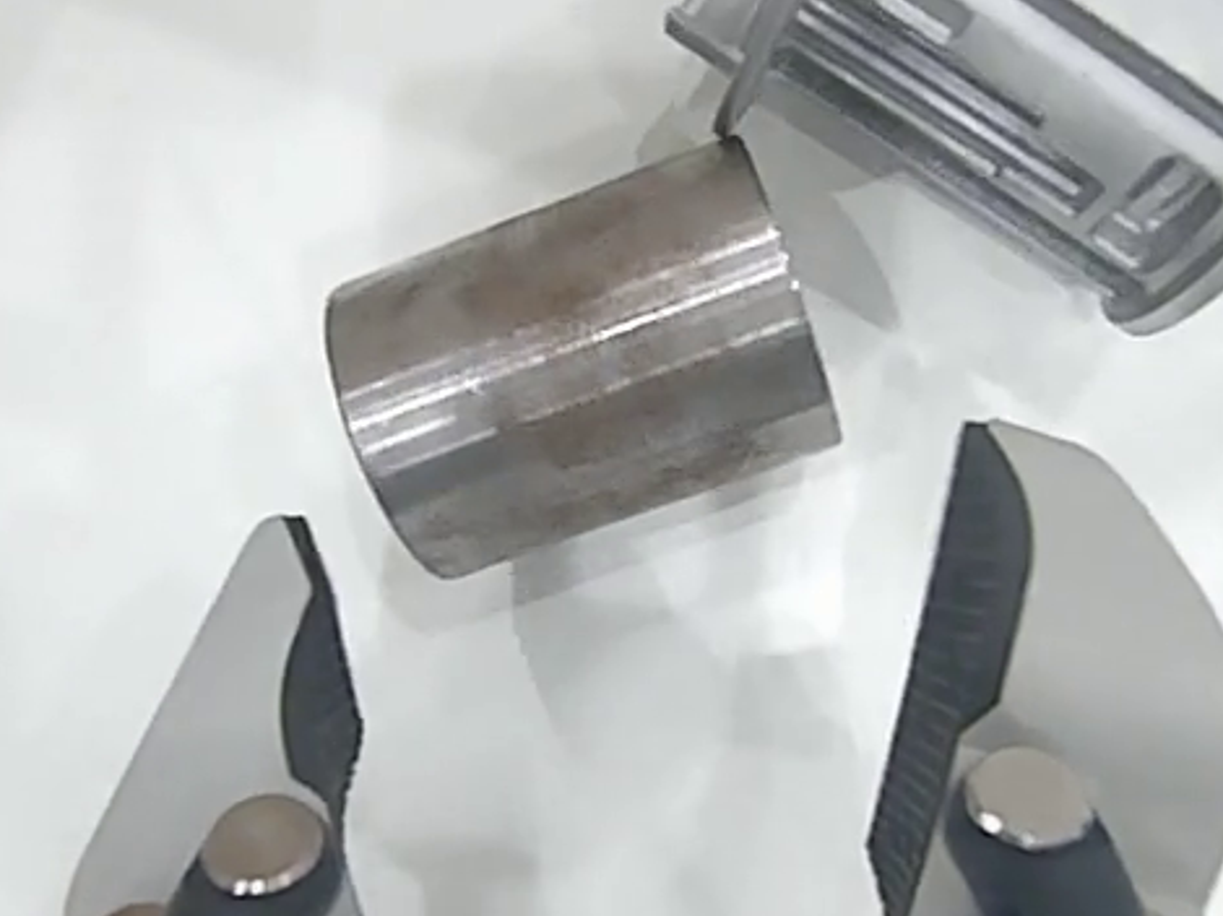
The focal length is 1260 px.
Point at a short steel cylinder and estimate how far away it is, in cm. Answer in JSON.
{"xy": [594, 357], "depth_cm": 13.5}
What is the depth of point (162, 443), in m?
0.179
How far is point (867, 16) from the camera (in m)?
0.124
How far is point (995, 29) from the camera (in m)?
0.120
